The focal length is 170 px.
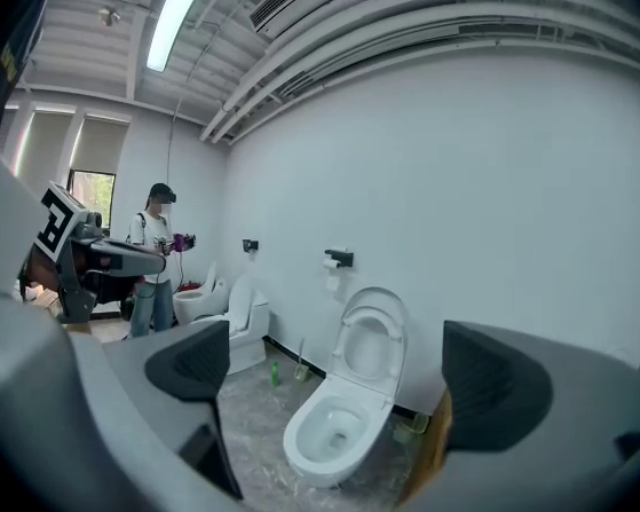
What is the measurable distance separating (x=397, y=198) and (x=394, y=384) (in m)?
0.953

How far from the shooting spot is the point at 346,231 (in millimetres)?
1090

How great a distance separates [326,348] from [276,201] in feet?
4.361

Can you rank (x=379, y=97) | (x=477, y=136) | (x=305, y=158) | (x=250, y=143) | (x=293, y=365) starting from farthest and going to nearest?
(x=250, y=143) > (x=293, y=365) > (x=305, y=158) > (x=379, y=97) > (x=477, y=136)

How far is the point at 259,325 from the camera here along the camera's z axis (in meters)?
1.370

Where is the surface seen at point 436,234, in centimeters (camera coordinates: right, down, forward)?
(59.0, -10.0, 75.7)

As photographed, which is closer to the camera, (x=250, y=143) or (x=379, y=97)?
(x=379, y=97)

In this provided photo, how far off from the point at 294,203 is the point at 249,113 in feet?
5.698

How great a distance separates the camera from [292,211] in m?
1.397

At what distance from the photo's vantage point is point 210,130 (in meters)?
1.686

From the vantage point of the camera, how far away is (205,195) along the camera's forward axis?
2.187 meters

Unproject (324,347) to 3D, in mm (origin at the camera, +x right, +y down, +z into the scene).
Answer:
(29, 711, 1272)

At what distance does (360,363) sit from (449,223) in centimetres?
84.4

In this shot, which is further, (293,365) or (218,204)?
(218,204)

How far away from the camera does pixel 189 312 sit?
155.6 centimetres

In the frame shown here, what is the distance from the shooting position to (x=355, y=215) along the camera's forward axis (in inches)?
41.04

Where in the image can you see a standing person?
(152, 301)

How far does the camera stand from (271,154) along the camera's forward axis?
1565mm
